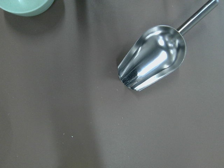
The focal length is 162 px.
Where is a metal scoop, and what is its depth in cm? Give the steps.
Pixel: (154, 58)
Opposite edges: (155, 26), (185, 56)
Size in the image = sqrt((185 - 155)**2 + (56 - 26)**2) = 42 px
Actual size ~ 8.4 cm
Depth = focal length * actual size / size in the image = 162 * 8.4 / 42 = 32.4 cm
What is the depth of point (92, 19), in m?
0.359
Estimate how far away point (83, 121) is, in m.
0.356
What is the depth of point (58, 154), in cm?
35.5
